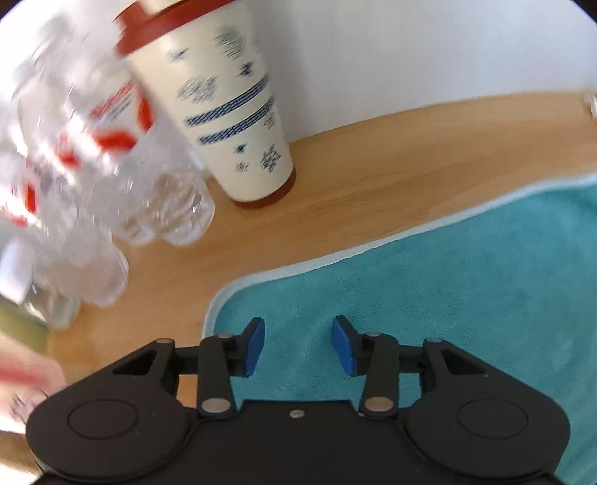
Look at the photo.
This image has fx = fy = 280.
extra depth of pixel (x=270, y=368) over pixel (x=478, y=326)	1 in
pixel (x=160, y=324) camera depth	8 in
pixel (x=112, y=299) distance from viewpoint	9 in
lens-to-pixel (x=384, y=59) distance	8 in
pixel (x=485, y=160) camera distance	8 in
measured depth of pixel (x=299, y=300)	7 in
